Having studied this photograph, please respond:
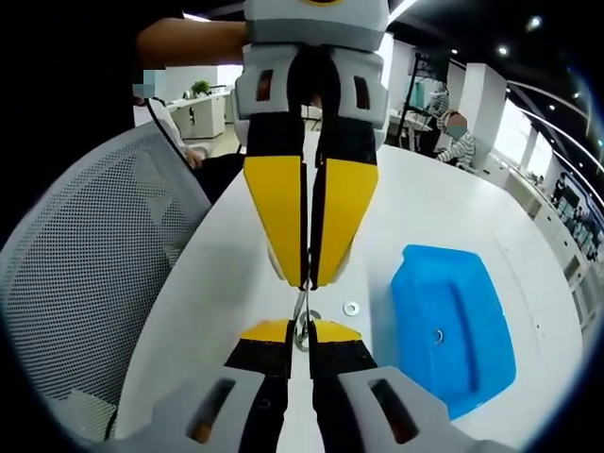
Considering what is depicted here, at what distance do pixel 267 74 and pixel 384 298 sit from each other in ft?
0.708

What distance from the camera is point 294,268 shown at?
6.8 cm

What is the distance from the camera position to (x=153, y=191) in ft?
0.639

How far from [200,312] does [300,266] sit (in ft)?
0.488

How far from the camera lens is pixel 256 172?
0.217 feet

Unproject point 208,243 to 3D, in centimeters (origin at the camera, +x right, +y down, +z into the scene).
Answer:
(-11.7, 1.6, 22.6)

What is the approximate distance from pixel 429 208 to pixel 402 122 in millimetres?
1637

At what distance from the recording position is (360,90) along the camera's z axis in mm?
75

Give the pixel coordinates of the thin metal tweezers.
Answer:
(300, 307)

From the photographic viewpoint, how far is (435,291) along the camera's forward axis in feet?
0.641

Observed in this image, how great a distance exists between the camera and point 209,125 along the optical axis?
2659 millimetres

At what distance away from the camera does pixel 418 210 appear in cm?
32.6

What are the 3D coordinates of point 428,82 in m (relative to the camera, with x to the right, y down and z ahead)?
(1.093, -1.291, 1.108)

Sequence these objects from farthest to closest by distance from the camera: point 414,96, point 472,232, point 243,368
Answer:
point 414,96 > point 472,232 > point 243,368

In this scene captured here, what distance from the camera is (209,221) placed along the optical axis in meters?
0.256

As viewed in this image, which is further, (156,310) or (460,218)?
(460,218)

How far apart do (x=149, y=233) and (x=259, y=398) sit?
0.231 meters
